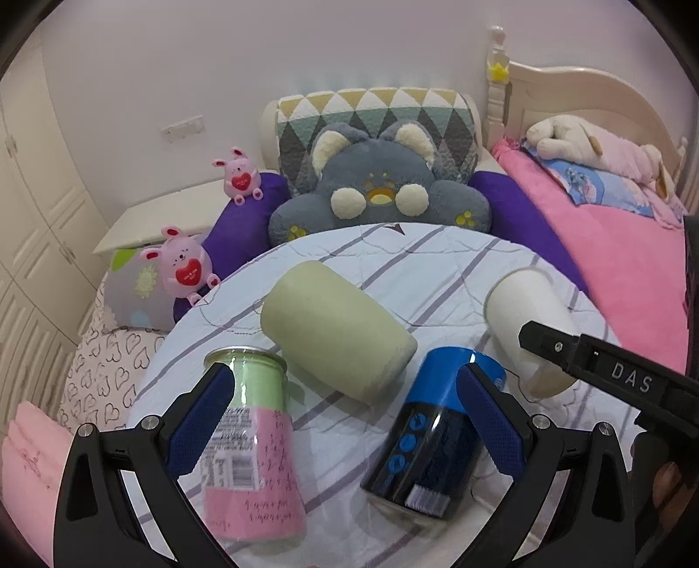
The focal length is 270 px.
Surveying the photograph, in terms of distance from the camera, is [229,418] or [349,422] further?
[349,422]

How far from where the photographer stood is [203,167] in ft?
3.316

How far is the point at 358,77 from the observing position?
0.724 m

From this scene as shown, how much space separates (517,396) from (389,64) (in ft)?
3.237

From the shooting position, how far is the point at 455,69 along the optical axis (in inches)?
25.50

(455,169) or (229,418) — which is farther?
(455,169)

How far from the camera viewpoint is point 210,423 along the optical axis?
8.3 centimetres

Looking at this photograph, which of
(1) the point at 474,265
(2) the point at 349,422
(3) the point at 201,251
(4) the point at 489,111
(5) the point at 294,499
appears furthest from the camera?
(4) the point at 489,111

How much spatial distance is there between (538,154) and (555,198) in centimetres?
21.9

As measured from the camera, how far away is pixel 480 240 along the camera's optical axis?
0.295 metres

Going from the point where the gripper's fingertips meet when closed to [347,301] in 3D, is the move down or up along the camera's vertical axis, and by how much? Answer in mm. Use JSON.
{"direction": "up", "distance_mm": 26}

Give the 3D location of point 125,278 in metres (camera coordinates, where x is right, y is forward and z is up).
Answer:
(-0.805, 0.758, 0.036)

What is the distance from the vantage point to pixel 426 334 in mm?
225

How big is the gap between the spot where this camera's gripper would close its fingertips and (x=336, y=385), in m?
0.057

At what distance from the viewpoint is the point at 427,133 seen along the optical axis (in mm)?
672

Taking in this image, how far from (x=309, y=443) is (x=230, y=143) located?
1125 mm

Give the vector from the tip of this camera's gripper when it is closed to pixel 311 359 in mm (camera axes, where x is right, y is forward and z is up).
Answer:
(-21, 46, -14)

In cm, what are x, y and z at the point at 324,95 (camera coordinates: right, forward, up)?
(-6.2, 72.7, 63.4)

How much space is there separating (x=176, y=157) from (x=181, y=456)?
1321 millimetres

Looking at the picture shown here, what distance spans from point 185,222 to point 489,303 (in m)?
1.028

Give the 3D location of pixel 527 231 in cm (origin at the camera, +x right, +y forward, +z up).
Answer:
(42.1, 50.2, 12.8)

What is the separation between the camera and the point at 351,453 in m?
0.168

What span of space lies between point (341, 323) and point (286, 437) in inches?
3.25

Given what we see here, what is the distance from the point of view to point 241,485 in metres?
0.108

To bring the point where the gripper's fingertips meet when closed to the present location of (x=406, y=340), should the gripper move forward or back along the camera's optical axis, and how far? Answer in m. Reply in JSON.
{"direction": "forward", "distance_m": 0.040}

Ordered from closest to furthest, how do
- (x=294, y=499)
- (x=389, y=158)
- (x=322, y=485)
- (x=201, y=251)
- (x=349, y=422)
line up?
(x=294, y=499) < (x=322, y=485) < (x=349, y=422) < (x=201, y=251) < (x=389, y=158)
